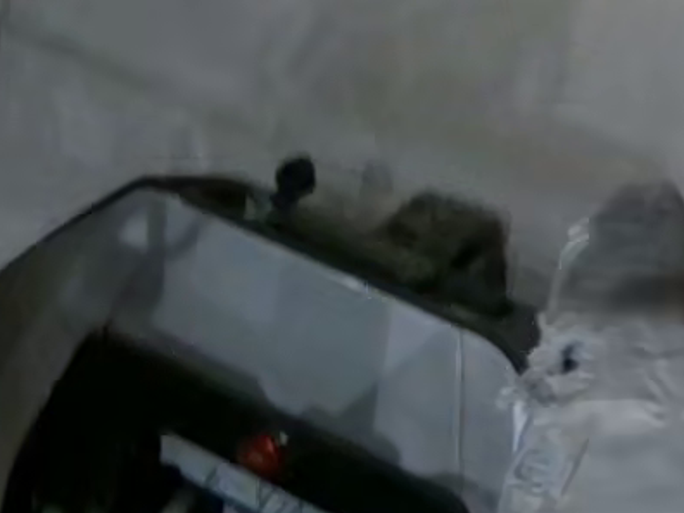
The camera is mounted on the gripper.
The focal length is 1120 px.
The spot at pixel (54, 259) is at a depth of 693 millimeters.
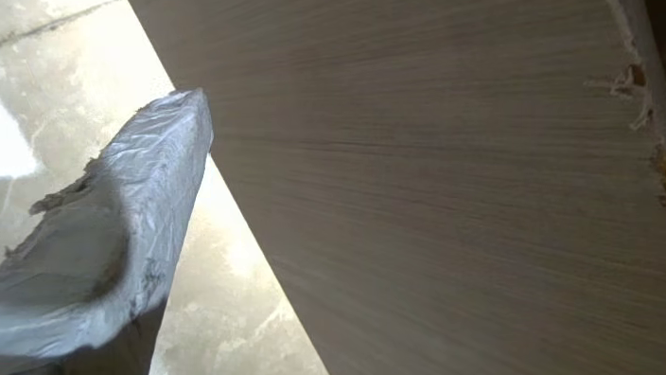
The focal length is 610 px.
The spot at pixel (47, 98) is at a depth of 466 millimeters.
